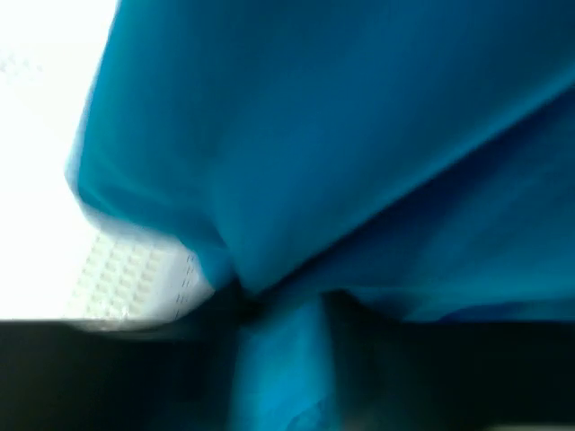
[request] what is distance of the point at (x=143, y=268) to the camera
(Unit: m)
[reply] 0.31 meters.
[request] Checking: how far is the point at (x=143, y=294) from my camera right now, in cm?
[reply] 30 centimeters.
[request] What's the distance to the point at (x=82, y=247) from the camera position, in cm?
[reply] 30 centimeters.
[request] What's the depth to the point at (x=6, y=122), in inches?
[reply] 12 inches.
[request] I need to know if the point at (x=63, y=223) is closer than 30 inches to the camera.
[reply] Yes.
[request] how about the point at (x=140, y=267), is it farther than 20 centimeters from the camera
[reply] Yes.
